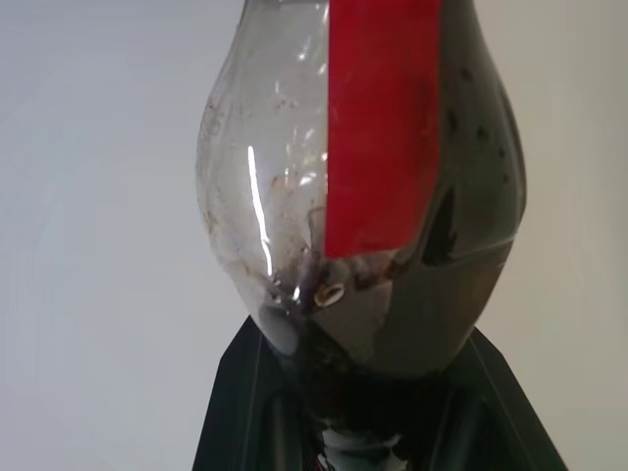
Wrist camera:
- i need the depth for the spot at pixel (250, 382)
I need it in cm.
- roughly 6.4 cm
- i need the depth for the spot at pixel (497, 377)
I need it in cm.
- roughly 6.7 cm
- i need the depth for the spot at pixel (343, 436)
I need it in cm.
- roughly 6.7 cm
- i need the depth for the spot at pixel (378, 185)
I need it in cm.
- roughly 6.3 cm
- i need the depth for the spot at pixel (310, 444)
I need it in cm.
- roughly 6.7 cm
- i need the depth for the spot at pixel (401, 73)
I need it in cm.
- roughly 6.1 cm
